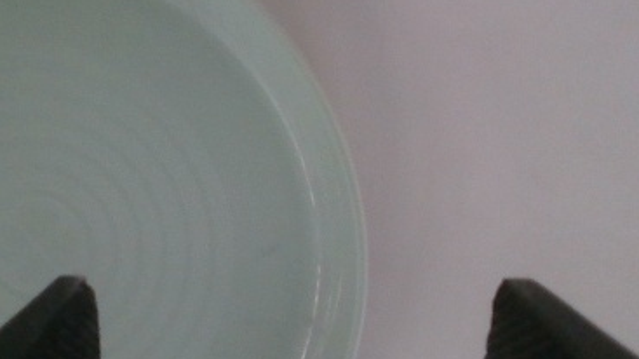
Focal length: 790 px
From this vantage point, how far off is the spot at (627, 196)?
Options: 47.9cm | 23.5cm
23.5cm
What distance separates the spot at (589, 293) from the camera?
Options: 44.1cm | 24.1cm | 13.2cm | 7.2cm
24.1cm
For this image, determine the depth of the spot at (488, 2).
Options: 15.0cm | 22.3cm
22.3cm
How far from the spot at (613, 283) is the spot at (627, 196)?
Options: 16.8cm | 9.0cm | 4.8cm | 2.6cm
2.6cm
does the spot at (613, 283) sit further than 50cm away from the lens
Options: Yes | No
No
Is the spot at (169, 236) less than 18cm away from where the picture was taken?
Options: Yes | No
No
